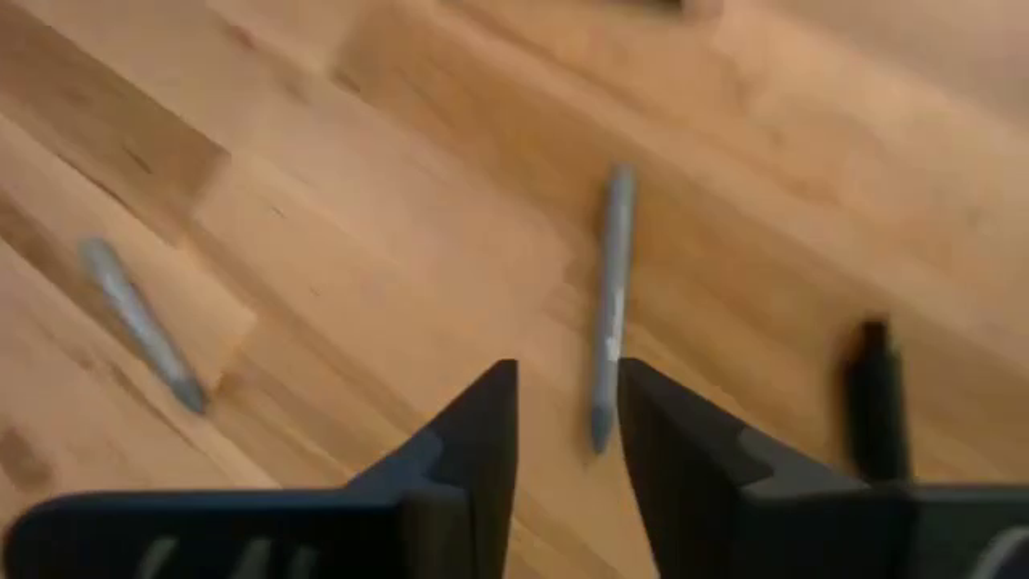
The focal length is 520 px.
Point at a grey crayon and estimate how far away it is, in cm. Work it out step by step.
Position in the image: (623, 179)
Endpoints: (600, 452), (624, 164)
Apparent size = √((624 − 600)² + (452 − 164)²) = 289 px
Actual size ≈ 9.2 cm
Distance = focal length × actual size / apparent size = 520 × 9.2 / 289 = 16.6 cm
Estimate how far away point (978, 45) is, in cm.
15.0
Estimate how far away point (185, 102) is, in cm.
20.7
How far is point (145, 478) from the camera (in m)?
0.197
